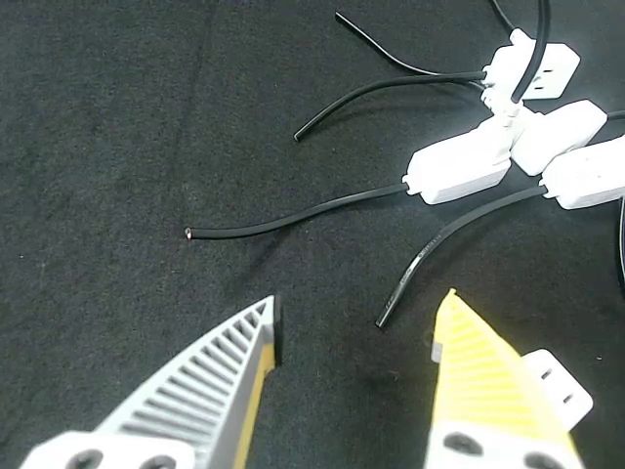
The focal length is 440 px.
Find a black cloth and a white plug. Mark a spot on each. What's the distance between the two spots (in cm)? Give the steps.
Black cloth: pixel (150, 114), depth ≈ 26.6 cm
White plug: pixel (582, 178), depth ≈ 23.5 cm
Offset in the image plane ≈ 24.2 cm
Depth offset = 26.6 − 23.5 = 3.1 cm
Straight-line distance = √(offset in the image plane² + depth offset²) = √(24.2² + 3.1²) = 24.4 cm
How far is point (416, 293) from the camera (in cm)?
22.1
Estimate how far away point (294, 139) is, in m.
0.26
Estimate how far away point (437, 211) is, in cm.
24.3
